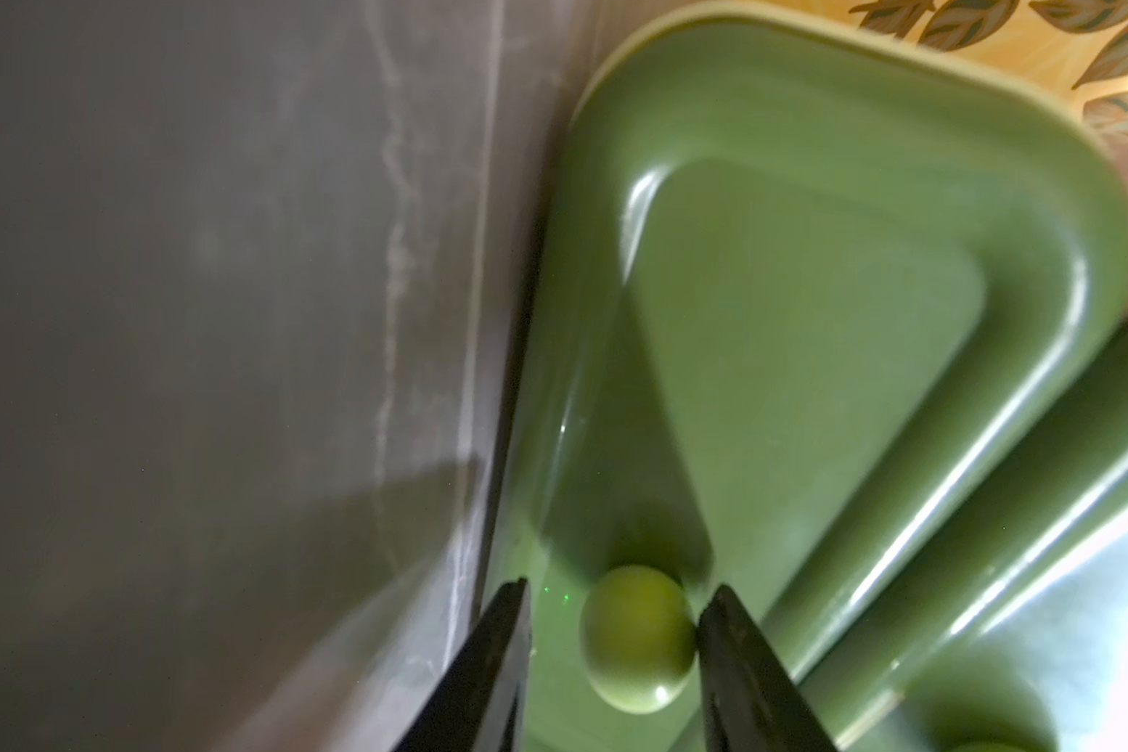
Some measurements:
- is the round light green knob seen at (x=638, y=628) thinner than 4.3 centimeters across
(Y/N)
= Y.
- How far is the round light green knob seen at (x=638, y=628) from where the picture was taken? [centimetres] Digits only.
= 8.5
